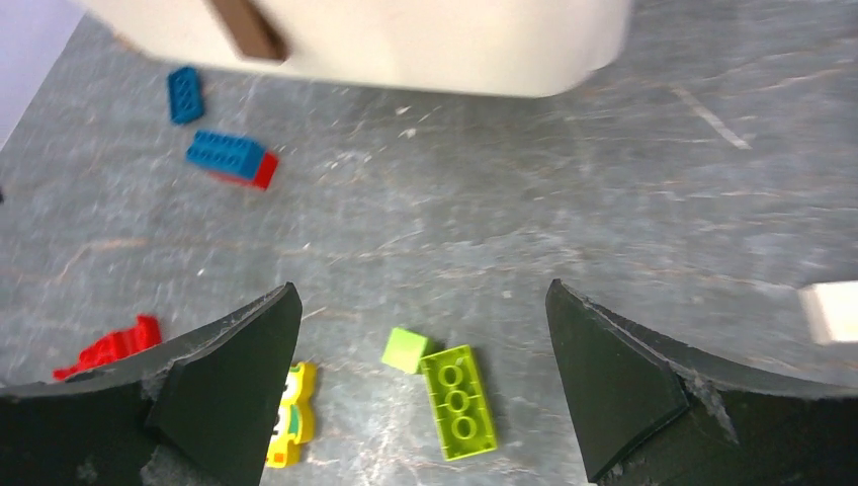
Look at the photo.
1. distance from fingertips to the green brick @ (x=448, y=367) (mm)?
147 mm
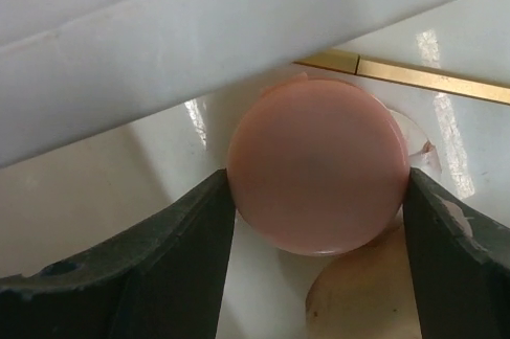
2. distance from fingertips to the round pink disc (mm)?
22 mm
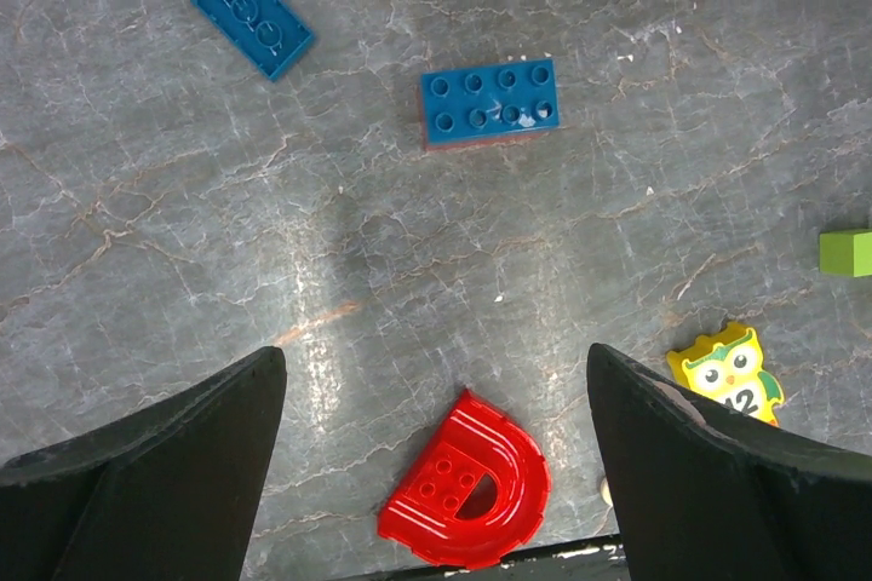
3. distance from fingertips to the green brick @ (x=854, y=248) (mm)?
279 mm
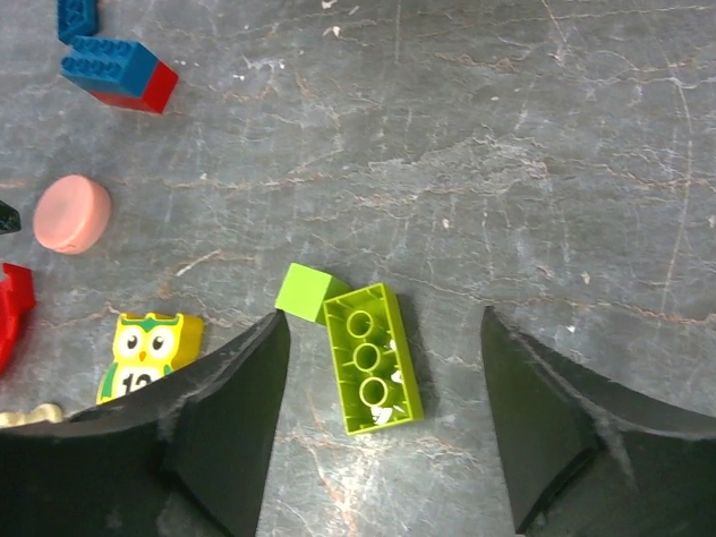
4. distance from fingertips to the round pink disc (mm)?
283 mm
